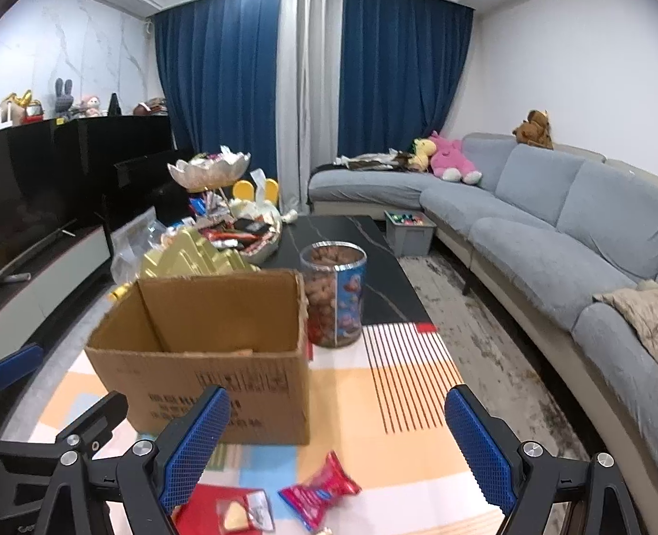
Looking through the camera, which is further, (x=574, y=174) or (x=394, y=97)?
(x=394, y=97)

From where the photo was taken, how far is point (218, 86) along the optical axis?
7.078ft

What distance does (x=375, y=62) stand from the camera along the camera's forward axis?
218.4 centimetres

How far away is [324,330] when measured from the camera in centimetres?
44.1

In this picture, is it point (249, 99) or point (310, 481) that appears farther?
point (249, 99)

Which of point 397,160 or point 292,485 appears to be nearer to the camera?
point 292,485

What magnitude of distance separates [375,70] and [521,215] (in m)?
1.846

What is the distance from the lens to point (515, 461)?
0.060 metres

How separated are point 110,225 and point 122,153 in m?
0.662

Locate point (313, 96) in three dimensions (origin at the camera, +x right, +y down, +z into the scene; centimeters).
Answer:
(-15.1, -154.2, 233.2)

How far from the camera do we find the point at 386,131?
8.253ft

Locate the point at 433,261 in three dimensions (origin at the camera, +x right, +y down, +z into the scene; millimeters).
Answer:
(634, -47, 1712)

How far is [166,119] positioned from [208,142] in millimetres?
544

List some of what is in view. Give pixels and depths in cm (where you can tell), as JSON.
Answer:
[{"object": "patterned table", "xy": [419, 489], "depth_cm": 23.3}, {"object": "open-topped box", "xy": [221, 379]}]

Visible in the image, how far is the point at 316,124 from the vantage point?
2.449 m

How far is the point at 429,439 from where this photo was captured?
293 millimetres

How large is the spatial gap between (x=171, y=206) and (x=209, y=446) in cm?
225.1

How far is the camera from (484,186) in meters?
1.974
